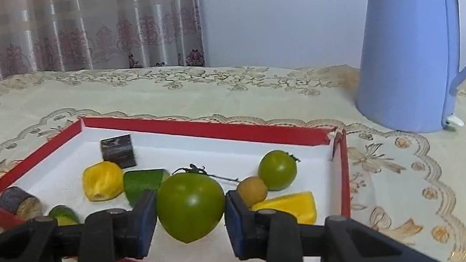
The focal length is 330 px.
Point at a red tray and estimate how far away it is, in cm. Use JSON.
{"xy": [209, 129], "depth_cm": 35.8}
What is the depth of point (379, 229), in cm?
22.1
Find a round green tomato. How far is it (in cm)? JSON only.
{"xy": [190, 206], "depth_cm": 13.1}
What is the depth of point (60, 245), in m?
0.083
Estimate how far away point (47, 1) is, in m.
1.015
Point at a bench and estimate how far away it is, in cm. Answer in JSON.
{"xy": [462, 164], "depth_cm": 26.6}
